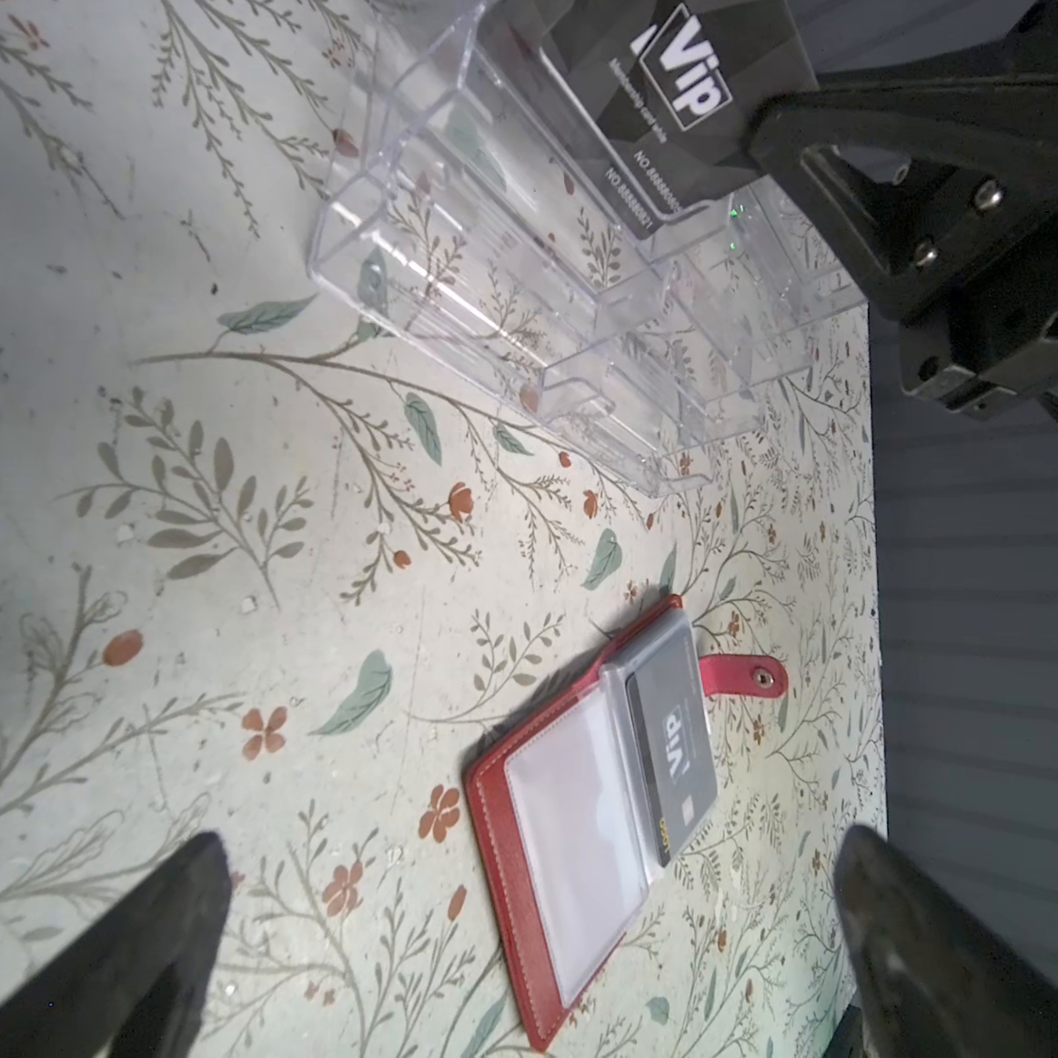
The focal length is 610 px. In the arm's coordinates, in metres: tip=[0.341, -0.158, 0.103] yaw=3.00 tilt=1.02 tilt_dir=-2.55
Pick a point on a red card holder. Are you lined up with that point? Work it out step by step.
Red card holder: pixel (755, 677)
Spot straight below the gripper: (257, 766)
Offset right in the image ≈ 0.245 m
Offset up in the image ≈ 0.001 m
Image right, in the arm's axes = (cos(yaw), sin(yaw)) = (cos(3.00), sin(3.00)) = (-0.990, 0.141)
Image up, in the arm's axes = (-sin(yaw), cos(yaw)) = (-0.141, -0.990)
Move = offset right · image right + offset up · image up = 0.245 · (-0.990, 0.141) + 0.001 · (-0.141, -0.990) = (-0.243, 0.034) m
Goal = tip + move = (0.341, -0.158) + (-0.243, 0.034) = (0.098, -0.124) m
Distance to move = √((-0.243)² + 0.034²) = 0.245 m
Lined up (within 0.02 m)? 0.245 ≥ 0.02, so no
